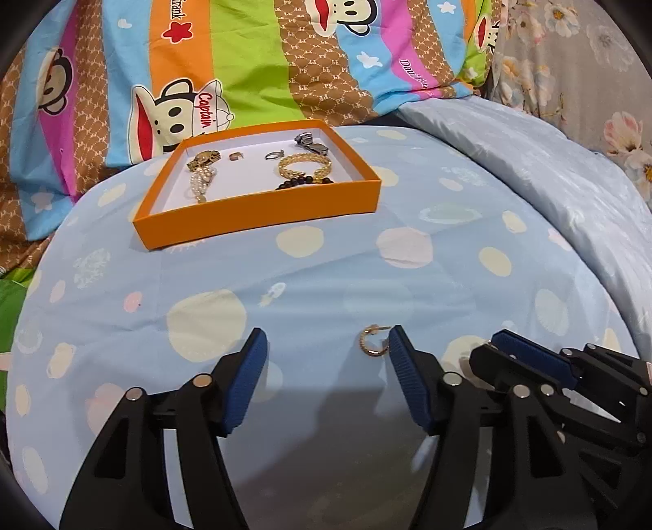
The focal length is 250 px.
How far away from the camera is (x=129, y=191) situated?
9.77 inches

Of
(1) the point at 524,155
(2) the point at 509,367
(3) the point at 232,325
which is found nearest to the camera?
(2) the point at 509,367

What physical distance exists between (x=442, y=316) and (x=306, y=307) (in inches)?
3.38

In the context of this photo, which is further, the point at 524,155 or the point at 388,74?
the point at 388,74

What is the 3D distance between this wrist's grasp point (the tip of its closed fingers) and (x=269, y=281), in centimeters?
5.3

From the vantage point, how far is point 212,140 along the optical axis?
0.30m

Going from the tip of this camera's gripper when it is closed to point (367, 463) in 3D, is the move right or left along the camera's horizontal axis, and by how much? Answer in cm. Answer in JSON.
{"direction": "right", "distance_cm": 2.0}

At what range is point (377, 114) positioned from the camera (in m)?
0.43

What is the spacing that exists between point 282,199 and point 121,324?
0.15m

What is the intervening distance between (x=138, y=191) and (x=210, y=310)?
0.23 m

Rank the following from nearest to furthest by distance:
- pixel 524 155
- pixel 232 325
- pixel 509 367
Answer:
1. pixel 509 367
2. pixel 232 325
3. pixel 524 155

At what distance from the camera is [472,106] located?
526 mm

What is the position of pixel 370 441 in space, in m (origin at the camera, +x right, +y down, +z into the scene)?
(0.021, 0.085, 0.097)

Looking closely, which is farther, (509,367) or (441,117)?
(441,117)

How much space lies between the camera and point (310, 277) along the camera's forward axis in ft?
0.54

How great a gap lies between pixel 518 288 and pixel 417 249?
0.308 ft

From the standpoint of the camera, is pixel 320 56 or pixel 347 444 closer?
pixel 347 444

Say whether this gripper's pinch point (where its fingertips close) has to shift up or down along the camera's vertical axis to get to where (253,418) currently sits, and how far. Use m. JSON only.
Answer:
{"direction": "down", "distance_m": 0.041}

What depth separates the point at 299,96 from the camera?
40.9cm

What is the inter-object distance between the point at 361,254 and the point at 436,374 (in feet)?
0.38

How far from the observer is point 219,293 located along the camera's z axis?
153mm

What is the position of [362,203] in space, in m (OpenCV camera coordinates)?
(0.031, -0.052, 0.204)

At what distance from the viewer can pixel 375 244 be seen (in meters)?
0.19

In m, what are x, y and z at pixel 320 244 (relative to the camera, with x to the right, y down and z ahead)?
(-0.004, -0.015, 0.184)

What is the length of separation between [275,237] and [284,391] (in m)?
0.11

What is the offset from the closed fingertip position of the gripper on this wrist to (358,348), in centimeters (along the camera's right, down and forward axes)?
(1.8, 1.1, 0.1)

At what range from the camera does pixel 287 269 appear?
16.7 centimetres
